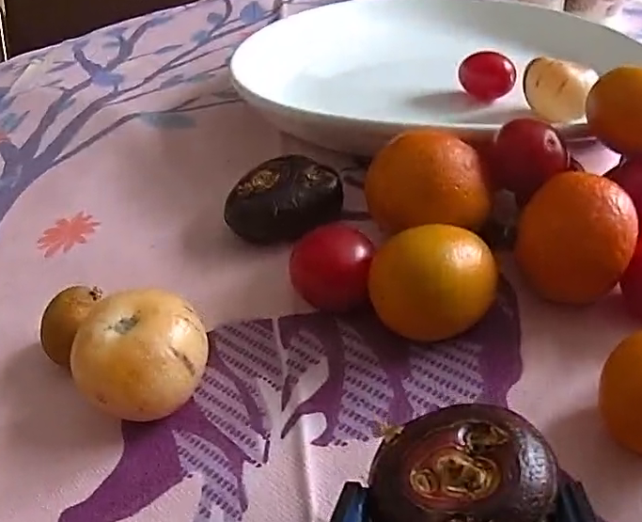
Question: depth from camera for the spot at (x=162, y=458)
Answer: 16.0 centimetres.

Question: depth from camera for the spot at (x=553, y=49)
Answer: 36.8 centimetres.

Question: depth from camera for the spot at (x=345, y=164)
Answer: 27.2 centimetres.

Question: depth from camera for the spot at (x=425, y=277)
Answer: 16.5 centimetres.

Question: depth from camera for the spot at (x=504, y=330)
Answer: 18.2 centimetres.

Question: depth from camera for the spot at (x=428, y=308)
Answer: 16.5 centimetres.

